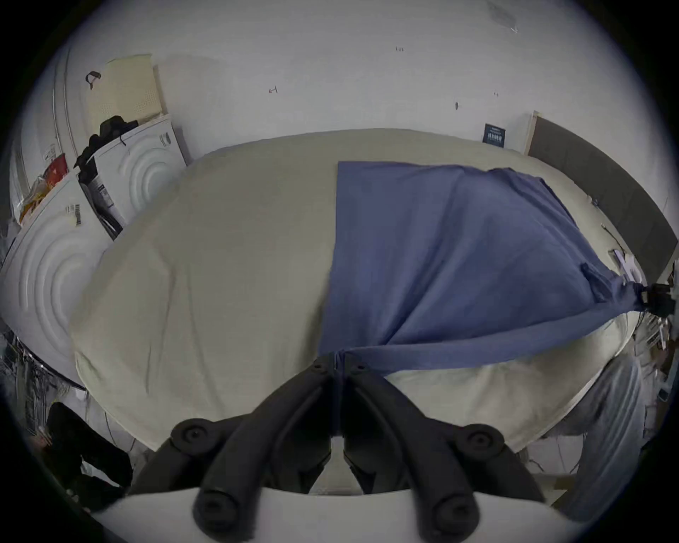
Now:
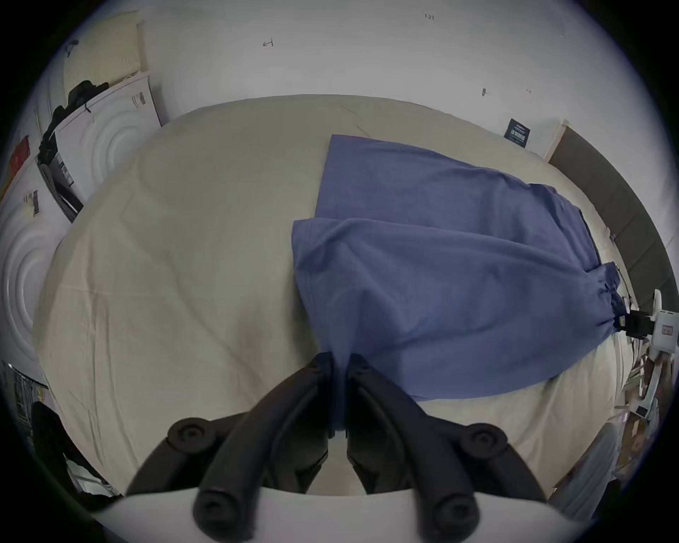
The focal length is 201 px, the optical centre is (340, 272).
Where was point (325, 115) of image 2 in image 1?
[330, 147]
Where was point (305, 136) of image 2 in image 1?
[321, 164]
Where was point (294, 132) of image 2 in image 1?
[312, 161]
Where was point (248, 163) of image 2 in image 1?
[286, 182]
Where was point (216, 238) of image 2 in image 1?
[280, 218]
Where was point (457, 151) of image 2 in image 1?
[430, 159]
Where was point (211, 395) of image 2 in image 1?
[285, 289]
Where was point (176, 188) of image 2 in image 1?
[234, 199]
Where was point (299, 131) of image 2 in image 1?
[315, 161]
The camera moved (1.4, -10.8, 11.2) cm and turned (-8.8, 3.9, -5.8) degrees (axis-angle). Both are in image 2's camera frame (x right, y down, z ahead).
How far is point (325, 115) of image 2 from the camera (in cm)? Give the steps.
Match in image 1: (330, 147)
Lens distortion: too large to triangulate
Depth ≈ 37.1 cm
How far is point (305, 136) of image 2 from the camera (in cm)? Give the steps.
Match in image 1: (321, 164)
Lens distortion: too large to triangulate
Depth ≈ 28.6 cm
